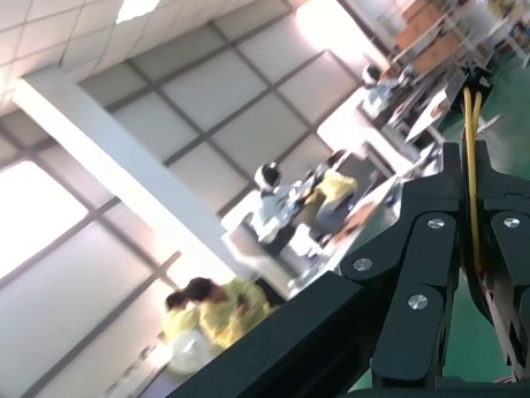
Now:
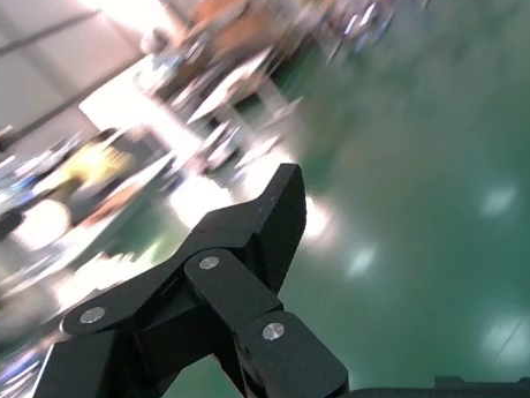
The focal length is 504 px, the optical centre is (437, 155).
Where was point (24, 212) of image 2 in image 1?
[294, 227]
